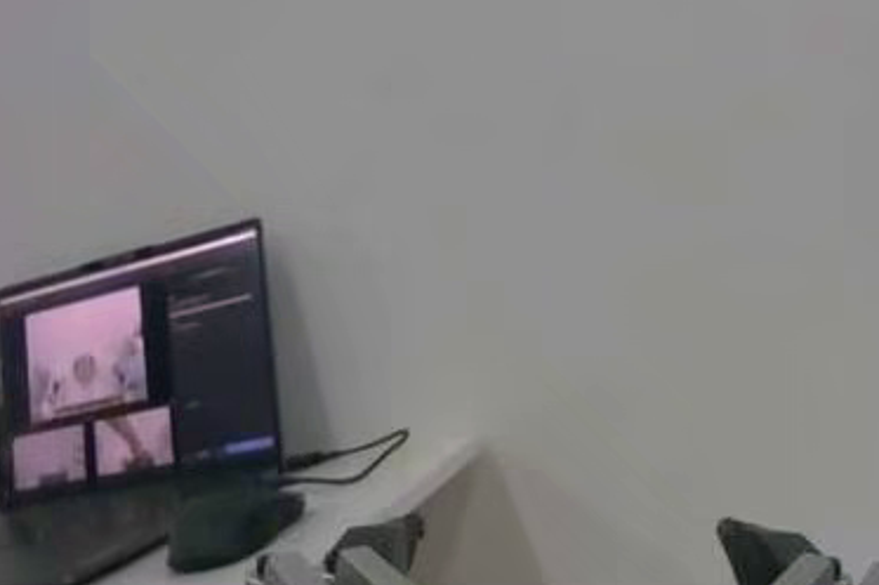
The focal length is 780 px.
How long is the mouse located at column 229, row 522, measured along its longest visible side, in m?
The real-world length of the mouse located at column 229, row 522 comes to approximately 0.087 m.

